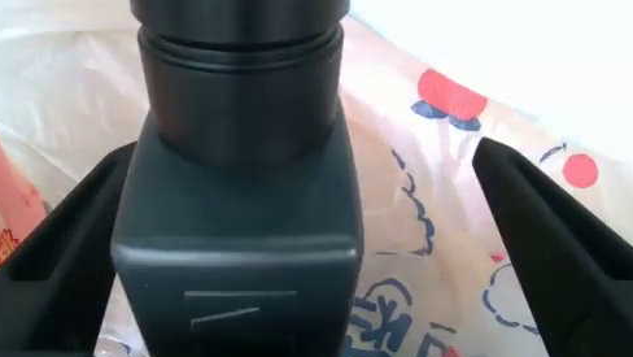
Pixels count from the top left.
Input: distance from the point at (126, 64) to the point at (607, 62)?
A: 0.231 m
B: 0.482 m
Output: A: 0.231 m
Input: distance from the point at (518, 222) to the point at (564, 266)?
Output: 0.018 m
Input: distance from the point at (4, 49) to the point at (397, 77)?
A: 0.977 m
B: 0.095 m
C: 0.449 m
D: 0.206 m
Output: D: 0.206 m
Input: Depth reading at the point at (397, 77)?
A: 0.175 m
B: 0.340 m
Output: A: 0.175 m
Input: What's the z-distance of the point at (564, 266) from the camera?
A: 0.089 m
B: 0.052 m
Output: A: 0.089 m
Input: At what distance from the camera does the point at (126, 64) appear?
A: 0.054 m
B: 0.244 m
C: 0.517 m
D: 0.115 m
Output: B: 0.244 m
Input: Depth to the point at (4, 49), please.
A: 0.316 m
B: 0.213 m
Output: B: 0.213 m
Input: Quick sanity check: the point at (518, 222) more than 0.2 m out from the camera?
A: No
B: Yes
Output: A: No
